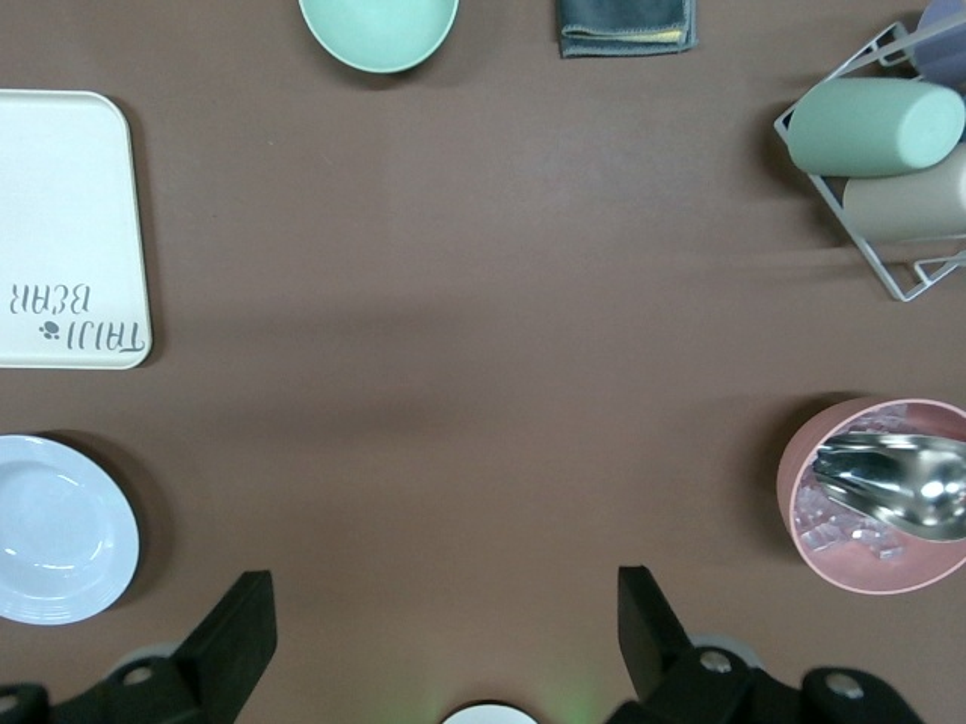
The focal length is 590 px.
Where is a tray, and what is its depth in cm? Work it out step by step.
Position in the image: (71, 257)
Endpoints: (75, 92), (75, 367)
Size in the image = 367 - 92 = 275 px
Actual size ~ 26.8 cm
Depth = focal length * actual size / size in the image = 590 * 26.8 / 275 = 57.5 cm
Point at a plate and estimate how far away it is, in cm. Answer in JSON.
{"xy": [68, 528], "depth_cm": 63.8}
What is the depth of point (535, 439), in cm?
61.4
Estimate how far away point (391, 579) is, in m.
0.654
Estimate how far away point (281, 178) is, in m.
0.558
